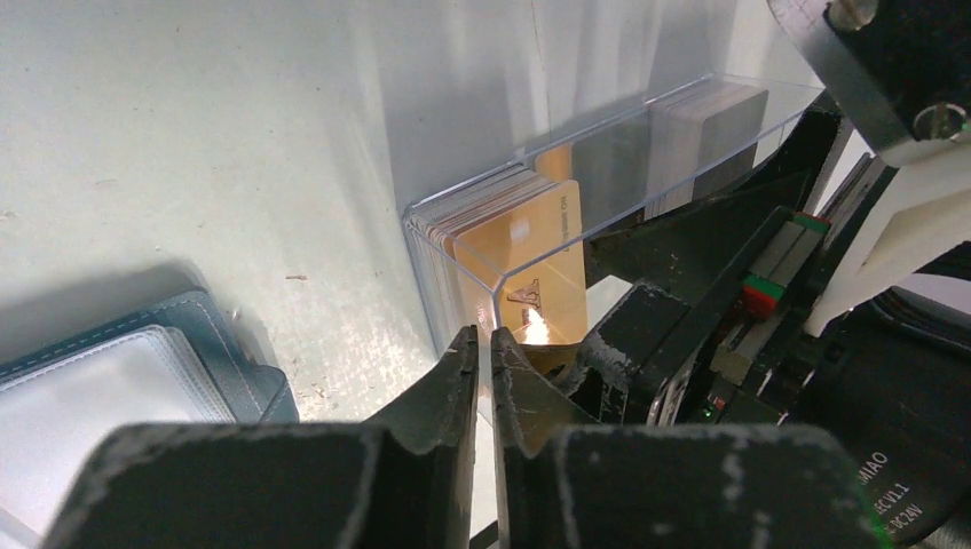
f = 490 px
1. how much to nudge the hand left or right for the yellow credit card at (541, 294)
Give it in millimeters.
Close to 22 mm right.
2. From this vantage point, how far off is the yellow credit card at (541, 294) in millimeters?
The yellow credit card at (541, 294) sits about 192 mm away.
